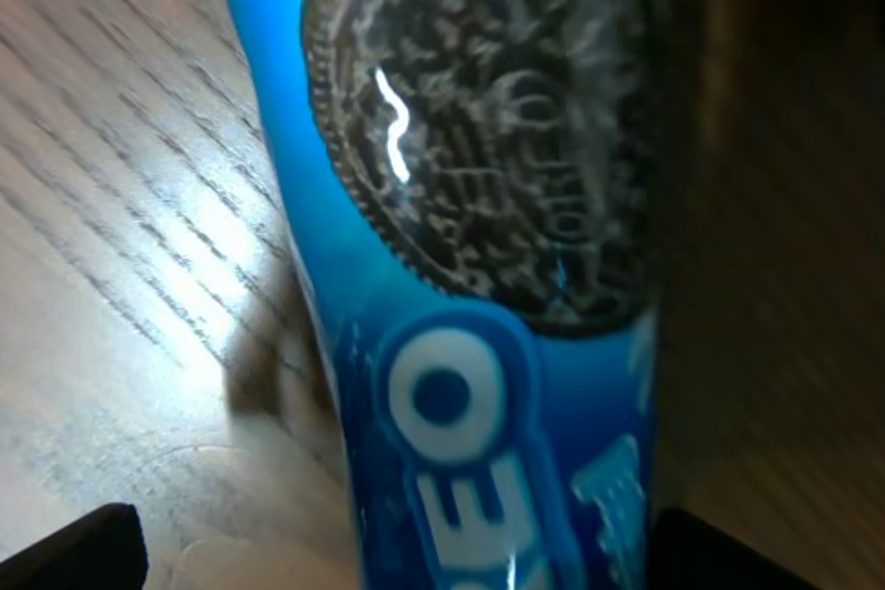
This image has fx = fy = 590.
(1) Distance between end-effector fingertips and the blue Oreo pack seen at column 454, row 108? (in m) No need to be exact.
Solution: 0.07
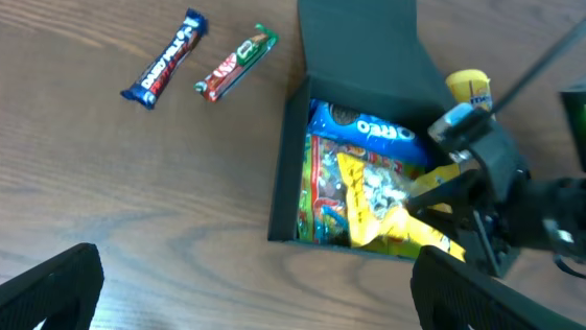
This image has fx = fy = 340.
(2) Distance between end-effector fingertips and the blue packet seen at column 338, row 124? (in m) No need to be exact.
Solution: 0.33
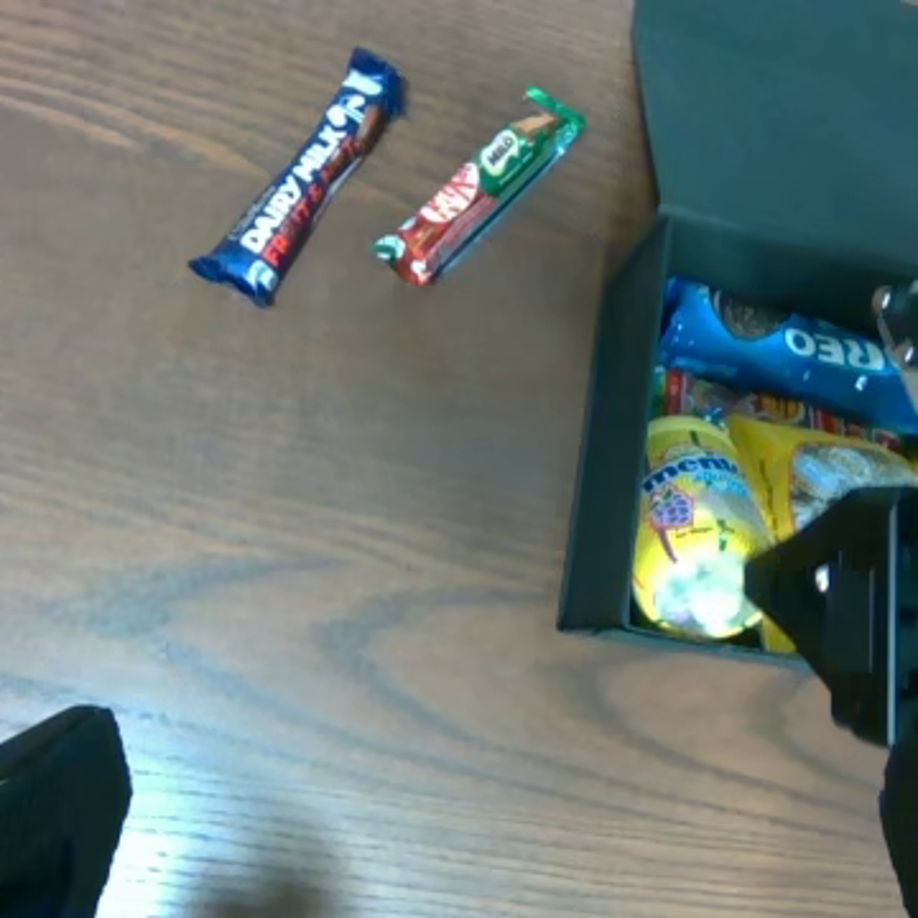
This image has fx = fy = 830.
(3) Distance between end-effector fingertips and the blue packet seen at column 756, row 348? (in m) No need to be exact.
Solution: 0.33
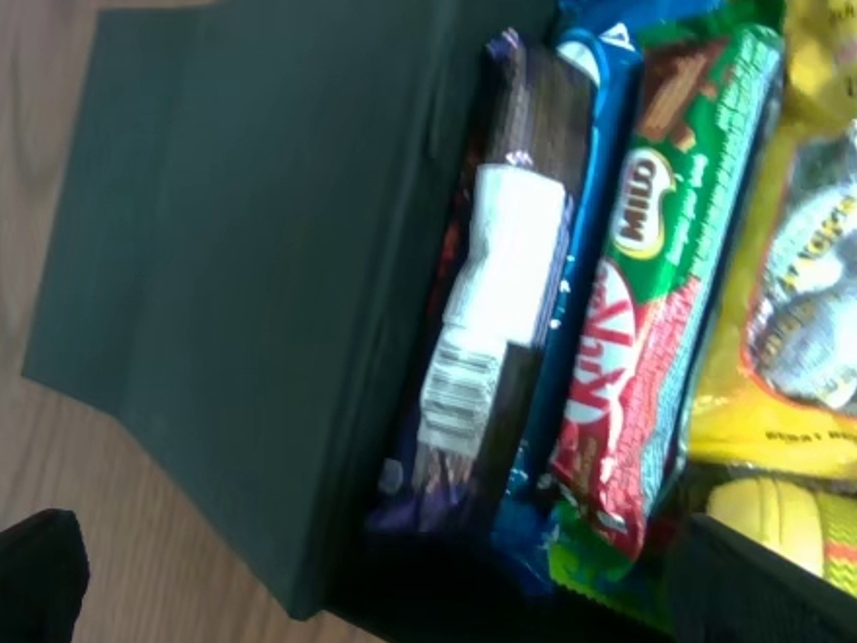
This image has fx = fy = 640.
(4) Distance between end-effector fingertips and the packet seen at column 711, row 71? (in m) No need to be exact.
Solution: 0.13
